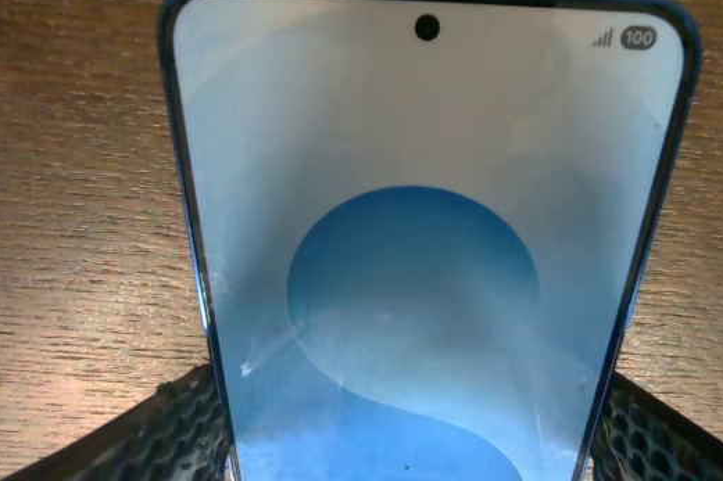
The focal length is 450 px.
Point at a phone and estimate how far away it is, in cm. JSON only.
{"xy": [428, 129], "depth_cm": 6.6}
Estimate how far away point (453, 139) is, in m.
0.067
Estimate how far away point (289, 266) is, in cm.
7.5
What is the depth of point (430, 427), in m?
0.089
